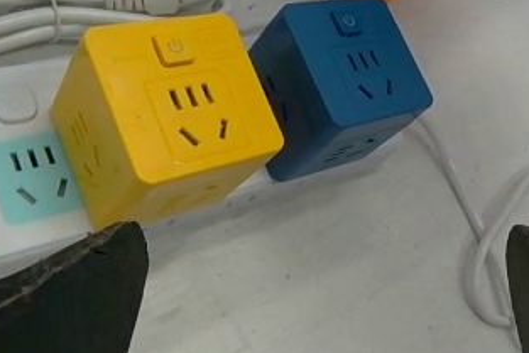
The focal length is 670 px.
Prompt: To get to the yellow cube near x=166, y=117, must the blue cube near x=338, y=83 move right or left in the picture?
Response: left

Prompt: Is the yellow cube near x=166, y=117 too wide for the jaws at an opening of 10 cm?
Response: nope

